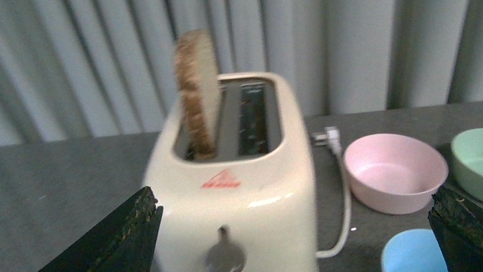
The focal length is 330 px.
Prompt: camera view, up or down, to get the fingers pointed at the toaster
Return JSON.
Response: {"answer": "down"}

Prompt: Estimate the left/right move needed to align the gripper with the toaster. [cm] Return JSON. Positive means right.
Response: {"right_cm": -2.2}

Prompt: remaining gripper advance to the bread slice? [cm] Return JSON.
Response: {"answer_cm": 17.2}

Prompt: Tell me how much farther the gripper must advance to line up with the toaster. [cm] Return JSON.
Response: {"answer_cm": 5.4}

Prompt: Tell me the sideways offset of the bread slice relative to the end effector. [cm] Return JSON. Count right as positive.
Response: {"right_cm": -5.7}

